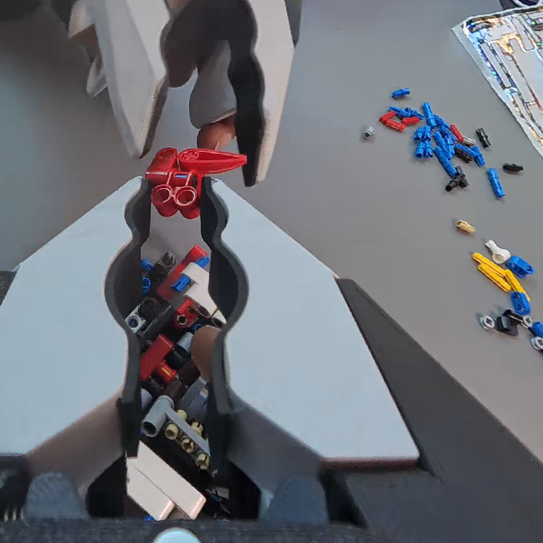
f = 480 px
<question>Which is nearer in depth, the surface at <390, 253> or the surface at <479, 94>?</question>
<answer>The surface at <390, 253> sits closer.</answer>
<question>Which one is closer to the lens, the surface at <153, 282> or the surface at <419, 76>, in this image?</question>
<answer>It's the surface at <153, 282>.</answer>
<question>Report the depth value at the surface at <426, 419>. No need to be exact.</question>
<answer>About 8 centimetres.</answer>
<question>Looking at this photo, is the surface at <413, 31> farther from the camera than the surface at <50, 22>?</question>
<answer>Yes</answer>
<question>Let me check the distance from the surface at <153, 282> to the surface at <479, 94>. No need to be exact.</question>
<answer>Best guess: 36 centimetres.</answer>
